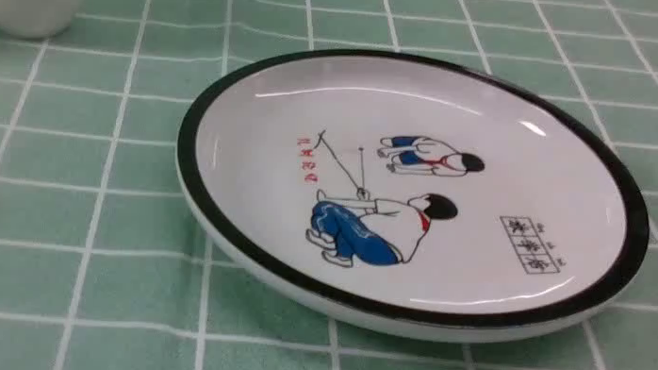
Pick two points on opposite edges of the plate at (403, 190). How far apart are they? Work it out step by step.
Actual span ≈ 18.7 cm
Edge pixels: (179, 138), (643, 254)
Span in pixels = sqrt((643 - 179)^2 + (254 - 138)^2) = 478 px
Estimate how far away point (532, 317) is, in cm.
30.0
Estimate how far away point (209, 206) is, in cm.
32.9
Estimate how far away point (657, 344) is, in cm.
32.4
